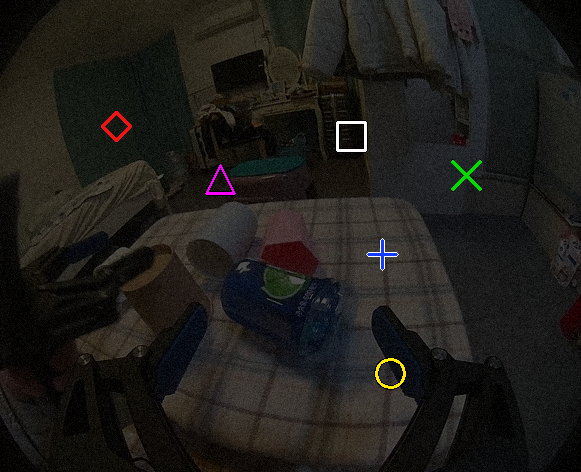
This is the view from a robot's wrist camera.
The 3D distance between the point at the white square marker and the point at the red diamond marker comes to 328 centimeters.
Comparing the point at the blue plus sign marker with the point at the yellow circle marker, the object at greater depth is the point at the blue plus sign marker.
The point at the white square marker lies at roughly 203 centimeters from the camera.
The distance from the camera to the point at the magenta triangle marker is 242 centimeters.
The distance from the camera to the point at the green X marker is 95 centimeters.
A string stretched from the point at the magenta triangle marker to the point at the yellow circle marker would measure 259 centimeters.
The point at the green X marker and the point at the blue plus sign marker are 120 centimeters apart.
